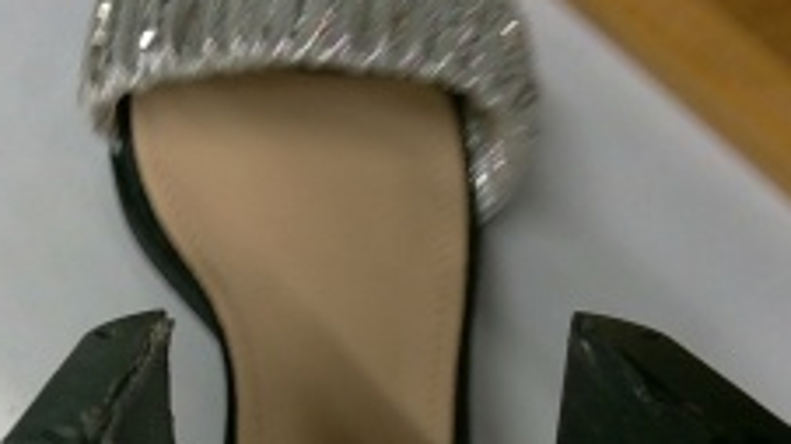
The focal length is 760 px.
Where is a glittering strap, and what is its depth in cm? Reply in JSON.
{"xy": [246, 12], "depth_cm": 14.9}
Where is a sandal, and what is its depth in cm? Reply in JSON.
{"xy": [309, 96], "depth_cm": 18.1}
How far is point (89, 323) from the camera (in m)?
0.186
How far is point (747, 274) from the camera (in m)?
0.193
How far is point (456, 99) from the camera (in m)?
0.177
